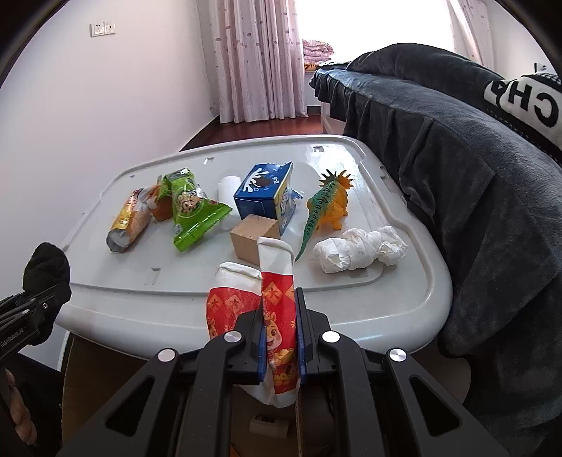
Relative to the camera, where is the tissue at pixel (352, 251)? Axes are x right, y down, z forward; units are cm. -> (6.0, 0.6, 18.3)
With the camera at the origin and axes x right, y down, z forward, what are the coordinates of the green packet in cm? -> (-9.9, -3.5, 22.9)
